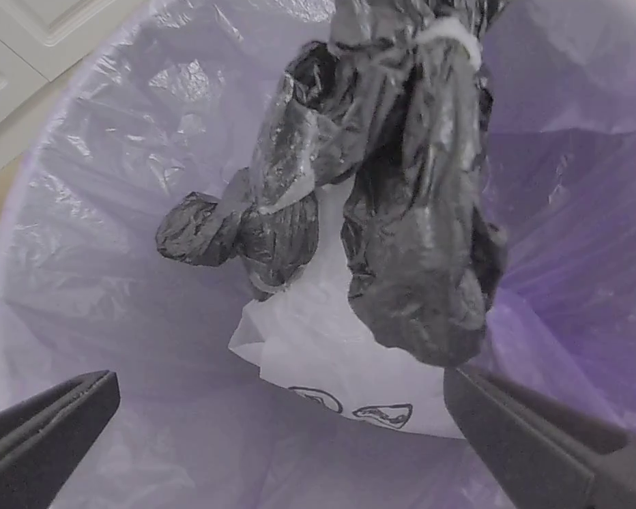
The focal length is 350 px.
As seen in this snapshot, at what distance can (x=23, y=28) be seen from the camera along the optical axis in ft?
1.096

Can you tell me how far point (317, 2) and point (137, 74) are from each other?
0.084 metres

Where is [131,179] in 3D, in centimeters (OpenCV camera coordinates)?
(-8.4, -3.2, 14.4)

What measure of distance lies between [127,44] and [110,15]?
1.391 feet

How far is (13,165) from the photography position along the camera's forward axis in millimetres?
545

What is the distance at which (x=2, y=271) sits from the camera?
0.103 meters

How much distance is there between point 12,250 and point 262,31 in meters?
0.138

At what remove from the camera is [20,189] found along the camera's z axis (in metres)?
0.111

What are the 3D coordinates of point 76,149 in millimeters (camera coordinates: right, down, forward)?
(-102, -42, 124)

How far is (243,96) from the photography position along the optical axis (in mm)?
149

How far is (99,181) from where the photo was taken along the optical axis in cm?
13.4

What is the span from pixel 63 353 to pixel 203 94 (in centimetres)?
12.5

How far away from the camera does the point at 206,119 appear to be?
0.152 m

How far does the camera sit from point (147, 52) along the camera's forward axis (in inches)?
4.92

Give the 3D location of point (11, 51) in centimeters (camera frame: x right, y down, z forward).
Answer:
(-45.7, -29.1, 35.2)

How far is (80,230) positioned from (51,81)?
53.0 cm

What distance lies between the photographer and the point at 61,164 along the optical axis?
12.1cm
